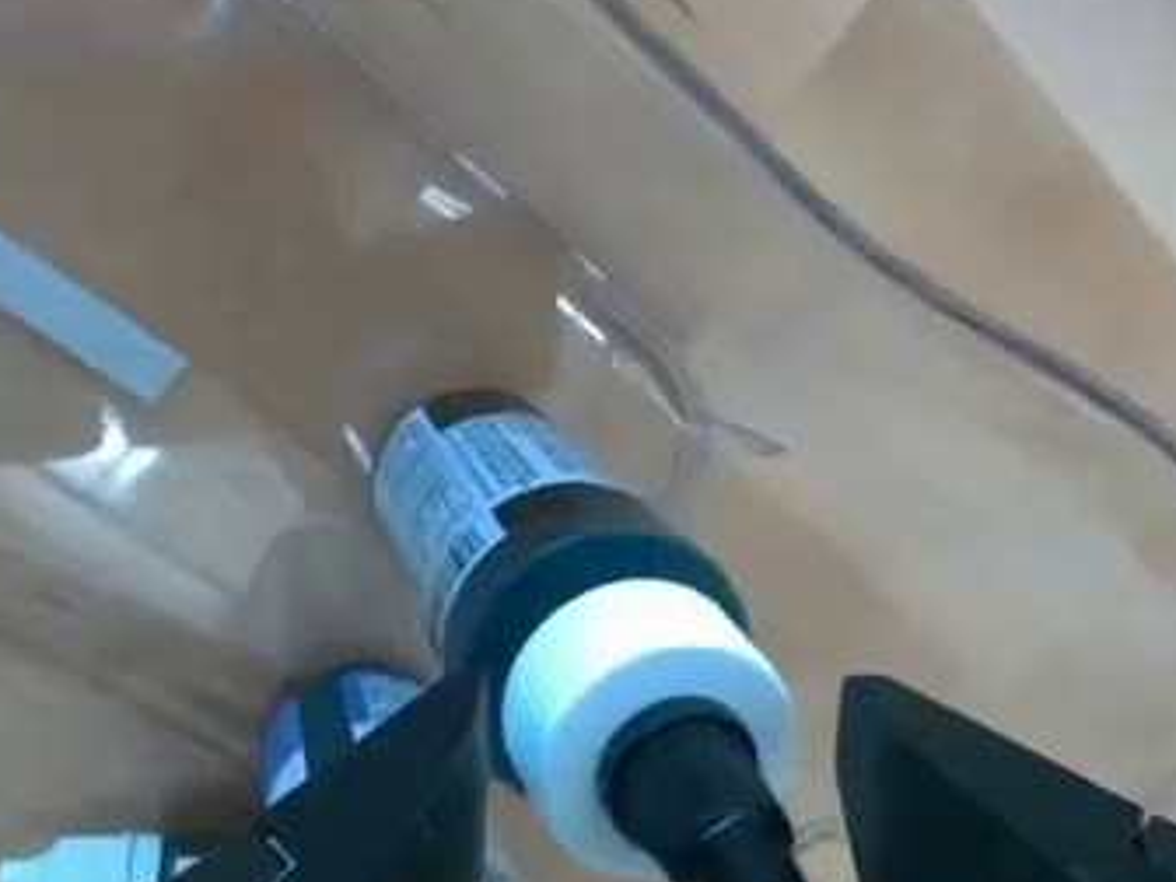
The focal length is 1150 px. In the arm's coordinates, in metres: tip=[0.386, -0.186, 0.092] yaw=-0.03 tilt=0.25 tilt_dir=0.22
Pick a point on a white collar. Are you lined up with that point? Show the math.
White collar: at (593, 663)
Going straight down, the gripper lands at: (690, 745)
Error right in the picture ≈ -0.008 m
Error up in the picture ≈ 0.007 m
Picture right, in the arm's axes = (cos(yaw), sin(yaw)) = (cos(-0.03), sin(-0.03)) = (1.000, -0.030)
Picture up, in the arm's axes = (-sin(yaw), cos(yaw)) = (0.030, 1.000)
Move = error right × picture right + error up × picture up = -0.008 × (1.000, -0.030) + 0.007 × (0.030, 1.000) = (-0.008, 0.007) m
New position = tip + move = (0.386, -0.186) + (-0.008, 0.007) = (0.378, -0.179) m
Distance to move = √((-0.008)² + 0.007²) = 0.011 m
Lined up (within 0.02 m)? 0.011 < 0.02, so yes
